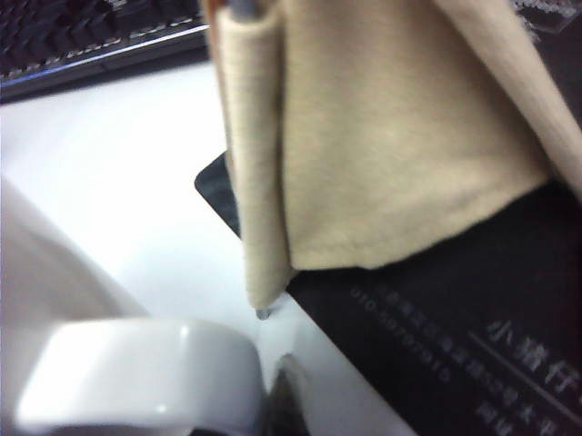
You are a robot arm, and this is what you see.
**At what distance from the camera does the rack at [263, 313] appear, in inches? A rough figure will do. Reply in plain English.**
The depth is 6 inches.

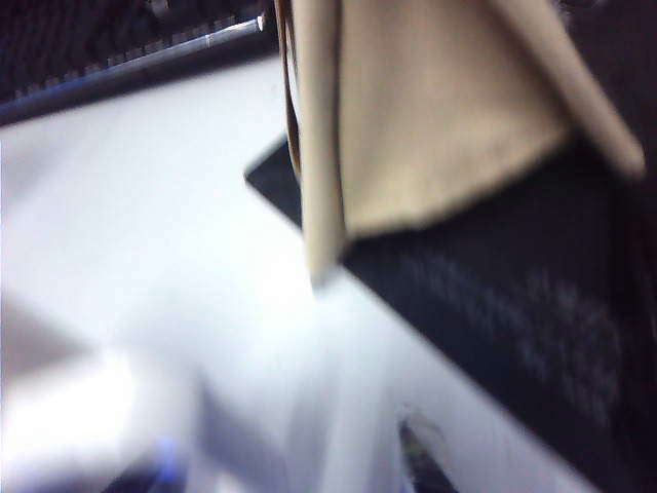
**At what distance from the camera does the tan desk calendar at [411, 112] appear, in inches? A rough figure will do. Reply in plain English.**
The depth is 5 inches.

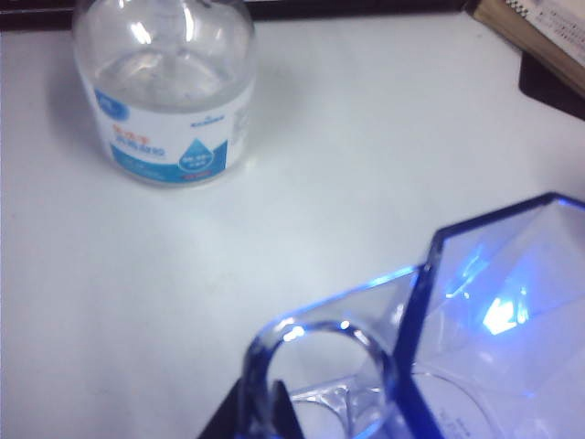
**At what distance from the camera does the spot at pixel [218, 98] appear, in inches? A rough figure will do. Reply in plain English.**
The depth is 8 inches.

